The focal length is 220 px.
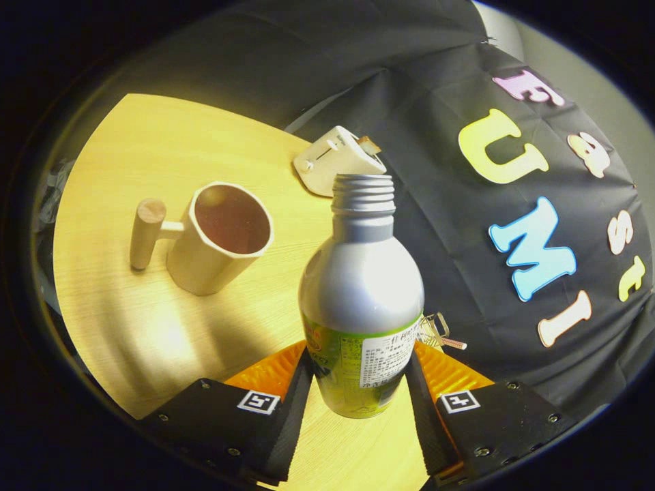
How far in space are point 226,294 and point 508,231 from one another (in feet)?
2.602

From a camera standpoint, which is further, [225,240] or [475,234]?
[475,234]

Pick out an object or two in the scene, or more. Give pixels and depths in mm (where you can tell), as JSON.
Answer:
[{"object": "small metal clip", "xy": [440, 334]}, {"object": "cup", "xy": [218, 239]}, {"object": "bottle", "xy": [361, 301], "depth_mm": 81}, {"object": "small white toaster", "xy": [337, 160], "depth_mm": 453}]

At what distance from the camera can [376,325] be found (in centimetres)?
8.1

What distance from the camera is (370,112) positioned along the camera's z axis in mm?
796

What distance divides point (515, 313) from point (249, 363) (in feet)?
2.674

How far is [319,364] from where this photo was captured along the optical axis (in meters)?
0.105

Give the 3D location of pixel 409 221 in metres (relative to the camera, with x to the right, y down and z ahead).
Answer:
(0.282, -0.100, 0.739)

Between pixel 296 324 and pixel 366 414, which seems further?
pixel 296 324

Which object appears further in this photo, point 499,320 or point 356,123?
point 356,123

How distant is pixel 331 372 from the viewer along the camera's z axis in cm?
10.1

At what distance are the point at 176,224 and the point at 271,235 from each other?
3.74 inches

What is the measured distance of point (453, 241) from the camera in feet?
2.172

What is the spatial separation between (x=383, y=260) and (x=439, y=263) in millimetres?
699

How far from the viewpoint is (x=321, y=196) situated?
594 millimetres

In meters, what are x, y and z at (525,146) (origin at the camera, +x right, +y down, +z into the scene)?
(0.705, -0.446, 0.493)

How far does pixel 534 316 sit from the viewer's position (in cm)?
49.2

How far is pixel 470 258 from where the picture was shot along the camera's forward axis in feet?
2.074
